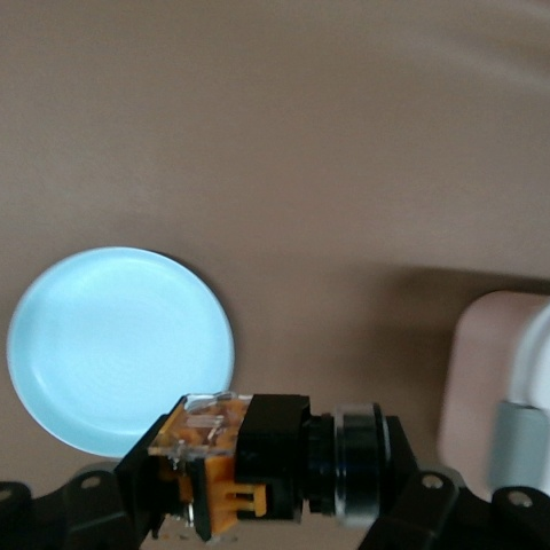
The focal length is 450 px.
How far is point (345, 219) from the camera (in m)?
0.42
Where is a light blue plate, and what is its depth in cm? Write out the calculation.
Pixel: (120, 332)
Opposite edges: (23, 402), (205, 286)
Apparent size = √((205 − 23)² + (402 − 286)²) = 216 px
Real size ≈ 18.4 cm
Distance = focal length × real size ÷ apparent size = 450 × 18.4 ÷ 216 = 38.3 cm
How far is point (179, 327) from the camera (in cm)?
39.6
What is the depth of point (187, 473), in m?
0.12
